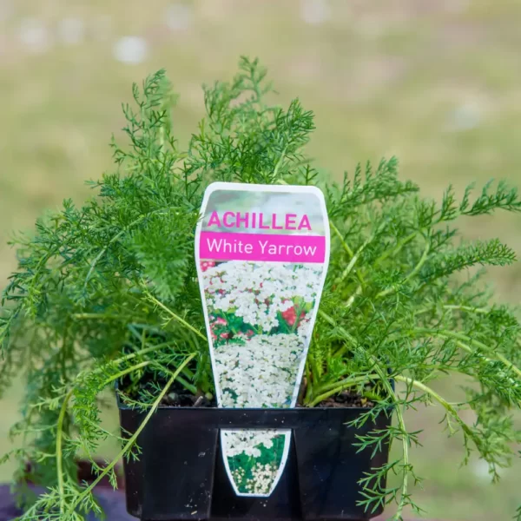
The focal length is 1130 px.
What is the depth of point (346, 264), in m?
0.51
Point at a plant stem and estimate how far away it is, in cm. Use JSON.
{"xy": [131, 438], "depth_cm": 44.2}
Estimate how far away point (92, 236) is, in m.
0.45
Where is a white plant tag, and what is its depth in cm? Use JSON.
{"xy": [260, 310], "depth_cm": 45.2}
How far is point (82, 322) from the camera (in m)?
0.53
